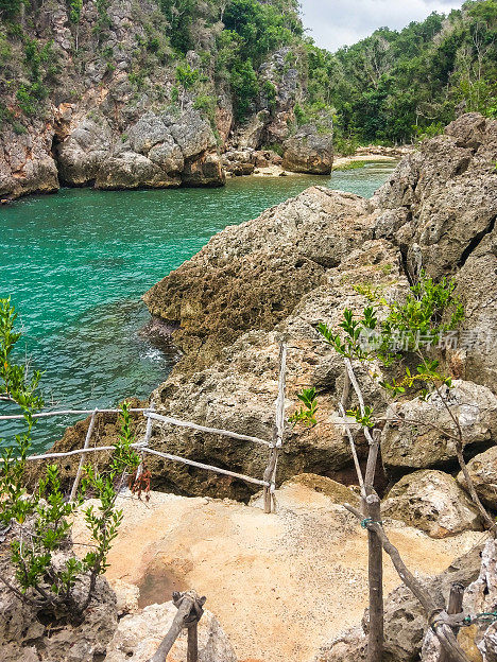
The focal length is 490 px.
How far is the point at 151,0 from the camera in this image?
4717 cm

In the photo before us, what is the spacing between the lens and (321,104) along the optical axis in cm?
4914

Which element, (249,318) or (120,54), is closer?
(249,318)

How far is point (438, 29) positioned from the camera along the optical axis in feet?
232

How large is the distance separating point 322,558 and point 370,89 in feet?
205

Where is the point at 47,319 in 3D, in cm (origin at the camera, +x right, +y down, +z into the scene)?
(-581, -32, 1399)

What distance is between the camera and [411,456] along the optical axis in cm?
617

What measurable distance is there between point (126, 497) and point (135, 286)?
1096 centimetres

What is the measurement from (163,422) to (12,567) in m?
4.19

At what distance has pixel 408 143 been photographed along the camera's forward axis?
5617 cm

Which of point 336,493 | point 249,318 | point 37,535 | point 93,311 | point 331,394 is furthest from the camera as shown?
point 93,311

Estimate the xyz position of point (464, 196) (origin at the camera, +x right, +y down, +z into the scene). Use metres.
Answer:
(3.38, -2.10, 7.95)

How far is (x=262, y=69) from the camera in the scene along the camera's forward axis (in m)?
51.9

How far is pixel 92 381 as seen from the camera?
1083cm

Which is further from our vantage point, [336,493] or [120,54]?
[120,54]

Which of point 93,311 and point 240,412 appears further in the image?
point 93,311

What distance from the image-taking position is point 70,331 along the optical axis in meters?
13.3

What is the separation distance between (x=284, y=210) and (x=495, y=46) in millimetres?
48919

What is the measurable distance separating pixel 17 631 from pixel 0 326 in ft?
6.25

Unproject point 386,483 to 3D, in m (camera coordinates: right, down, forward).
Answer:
(1.80, 2.01, 6.56)

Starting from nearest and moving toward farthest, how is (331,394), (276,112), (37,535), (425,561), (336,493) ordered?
(37,535) < (425,561) < (336,493) < (331,394) < (276,112)

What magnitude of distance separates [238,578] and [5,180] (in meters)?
35.6

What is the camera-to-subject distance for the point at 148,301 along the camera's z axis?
12980 mm
